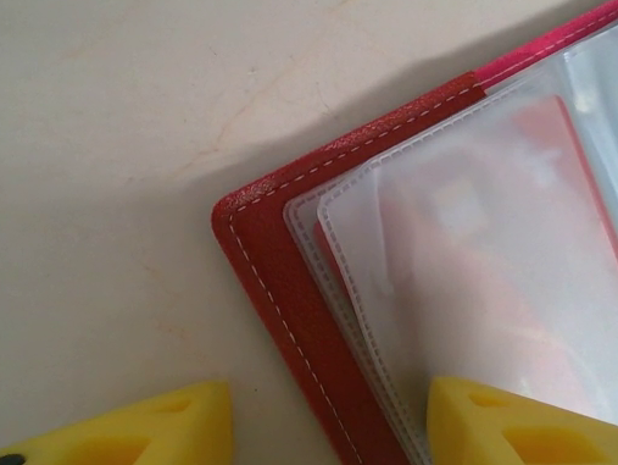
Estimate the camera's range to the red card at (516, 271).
10.1 cm
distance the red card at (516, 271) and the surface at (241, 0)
7.8 cm
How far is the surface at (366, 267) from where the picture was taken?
9.5 cm
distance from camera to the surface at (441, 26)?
9.8 cm
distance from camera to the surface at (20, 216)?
8.5 cm
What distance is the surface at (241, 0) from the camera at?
9.0 cm
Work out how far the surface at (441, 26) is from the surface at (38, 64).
7.8 cm
